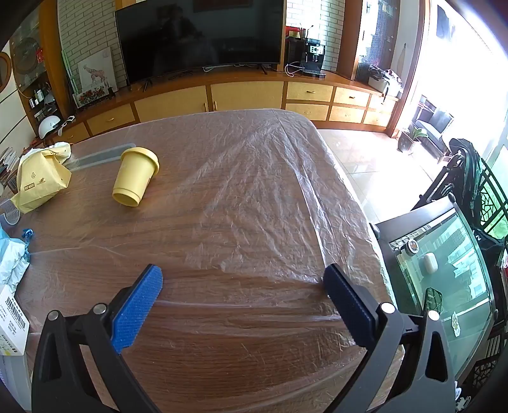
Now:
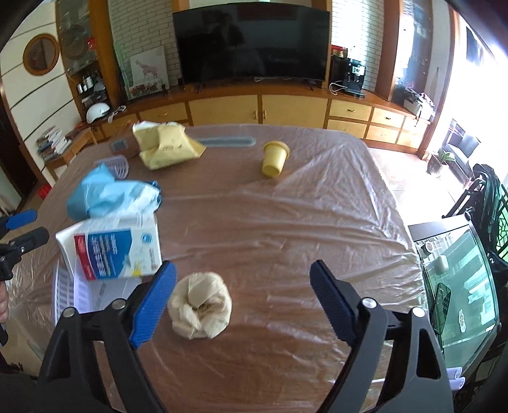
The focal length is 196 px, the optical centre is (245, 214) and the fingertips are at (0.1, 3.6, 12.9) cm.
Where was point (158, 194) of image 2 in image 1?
[25, 250]
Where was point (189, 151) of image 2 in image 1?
[54, 184]
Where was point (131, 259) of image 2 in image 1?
out of view
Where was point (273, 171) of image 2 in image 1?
[126, 199]
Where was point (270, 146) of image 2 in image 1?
[126, 158]
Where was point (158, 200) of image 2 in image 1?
[26, 257]
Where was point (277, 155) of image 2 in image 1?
[132, 172]
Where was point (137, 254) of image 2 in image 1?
out of view
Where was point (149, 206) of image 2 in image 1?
[17, 267]
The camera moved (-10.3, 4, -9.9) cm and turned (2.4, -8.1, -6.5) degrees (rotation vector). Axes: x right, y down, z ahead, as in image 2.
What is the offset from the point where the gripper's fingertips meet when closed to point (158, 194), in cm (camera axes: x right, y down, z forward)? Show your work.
Match in image 1: (25, 250)
Lens distortion: too large to triangulate
Depth: about 22.4 cm
Right of the camera: about -10.6 cm
Down from the camera: about -2.4 cm
Offset = (right, down, depth) - fingertips = (-10.6, -2.4, 22.4) - (0.1, 3.6, 12.9) = (-10.7, -6.0, 9.5) cm
Would the fingertips close on that exact spot? no
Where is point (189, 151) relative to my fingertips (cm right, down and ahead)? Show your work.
Match in image 1: (54, 184)
Lens distortion: too large to triangulate
Depth: about 25.8 cm
Right of the camera: about -7.8 cm
Down from the camera: about -8.8 cm
Offset = (right, down, depth) - fingertips = (-7.8, -8.8, 25.8) - (0.1, 3.6, 12.9) = (-7.9, -12.4, 12.9) cm
Would the fingertips close on that exact spot? no
